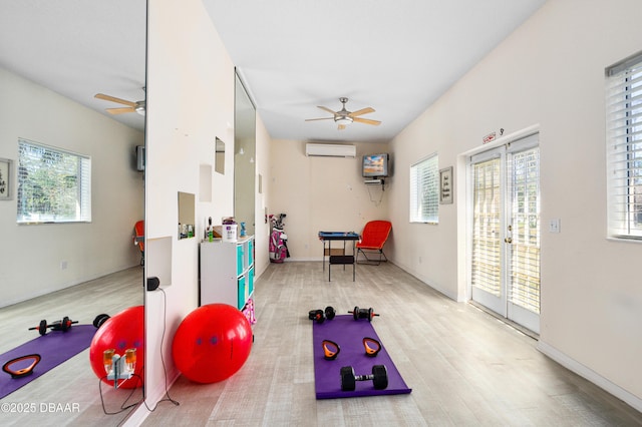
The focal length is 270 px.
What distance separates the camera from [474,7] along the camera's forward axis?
238 cm

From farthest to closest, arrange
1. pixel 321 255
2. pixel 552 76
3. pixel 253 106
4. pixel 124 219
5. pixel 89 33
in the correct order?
pixel 321 255
pixel 253 106
pixel 552 76
pixel 124 219
pixel 89 33

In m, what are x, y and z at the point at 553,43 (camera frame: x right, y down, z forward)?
(1.96, -1.43, 2.26)

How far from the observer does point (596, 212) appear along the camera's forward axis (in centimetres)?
191

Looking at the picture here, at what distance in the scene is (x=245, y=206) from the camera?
4.26 meters

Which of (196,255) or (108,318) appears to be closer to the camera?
(108,318)

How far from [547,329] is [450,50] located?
9.74 ft

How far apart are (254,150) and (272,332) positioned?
3089 millimetres

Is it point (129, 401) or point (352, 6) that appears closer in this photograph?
point (129, 401)

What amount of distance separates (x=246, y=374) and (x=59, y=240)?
4.99 ft

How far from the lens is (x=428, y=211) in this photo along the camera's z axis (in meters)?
4.89

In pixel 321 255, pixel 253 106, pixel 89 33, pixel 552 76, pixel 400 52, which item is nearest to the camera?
pixel 89 33

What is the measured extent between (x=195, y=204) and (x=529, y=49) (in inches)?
132

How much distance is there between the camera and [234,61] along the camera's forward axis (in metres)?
3.28

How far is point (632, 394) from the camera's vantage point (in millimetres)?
1669

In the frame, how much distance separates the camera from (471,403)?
172 centimetres

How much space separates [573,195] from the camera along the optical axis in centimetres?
209

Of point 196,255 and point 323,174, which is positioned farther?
point 323,174

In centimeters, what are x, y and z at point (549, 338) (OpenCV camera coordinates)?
(195, 107, 229)

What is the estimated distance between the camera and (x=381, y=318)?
3.14m

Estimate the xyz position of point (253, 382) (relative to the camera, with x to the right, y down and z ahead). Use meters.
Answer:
(-0.49, 1.21, 1.93)

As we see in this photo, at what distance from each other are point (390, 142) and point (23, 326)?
6821 millimetres

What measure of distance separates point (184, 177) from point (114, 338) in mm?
1129
